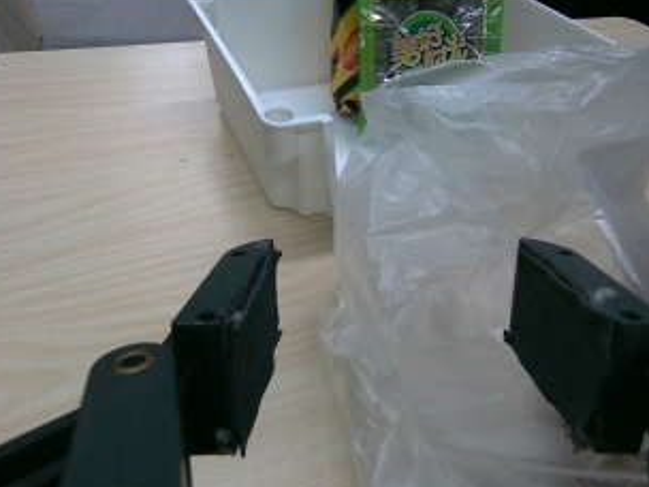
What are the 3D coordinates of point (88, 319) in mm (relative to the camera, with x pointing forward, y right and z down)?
(242, -118, 38)

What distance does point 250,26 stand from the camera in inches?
14.73

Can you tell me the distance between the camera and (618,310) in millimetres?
68

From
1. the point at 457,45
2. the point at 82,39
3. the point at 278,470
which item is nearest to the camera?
the point at 278,470

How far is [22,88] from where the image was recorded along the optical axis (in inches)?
15.48

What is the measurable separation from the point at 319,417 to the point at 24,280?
174 mm

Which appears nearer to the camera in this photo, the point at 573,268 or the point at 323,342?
the point at 573,268

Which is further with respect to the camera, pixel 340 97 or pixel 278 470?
pixel 340 97

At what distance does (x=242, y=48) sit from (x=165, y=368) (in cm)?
36.5

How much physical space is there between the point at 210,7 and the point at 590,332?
0.361m

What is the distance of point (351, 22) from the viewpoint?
0.344m

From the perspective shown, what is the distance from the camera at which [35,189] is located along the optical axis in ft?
1.012

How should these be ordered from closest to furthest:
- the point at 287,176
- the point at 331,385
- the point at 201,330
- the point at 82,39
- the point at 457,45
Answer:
the point at 201,330 < the point at 331,385 < the point at 287,176 < the point at 457,45 < the point at 82,39

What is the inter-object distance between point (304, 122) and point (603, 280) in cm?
18.0

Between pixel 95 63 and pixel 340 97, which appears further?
pixel 95 63

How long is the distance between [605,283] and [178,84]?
40.7 cm

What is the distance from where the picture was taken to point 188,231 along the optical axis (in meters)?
0.288

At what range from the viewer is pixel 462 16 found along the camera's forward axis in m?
0.321

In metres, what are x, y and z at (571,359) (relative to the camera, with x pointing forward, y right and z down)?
(0.077, 0.043, 0.020)

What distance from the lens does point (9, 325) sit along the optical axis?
0.780ft

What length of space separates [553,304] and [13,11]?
188.1 centimetres

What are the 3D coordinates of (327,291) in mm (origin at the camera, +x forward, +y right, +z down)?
(260, 2, 27)

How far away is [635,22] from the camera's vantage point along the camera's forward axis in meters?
0.607
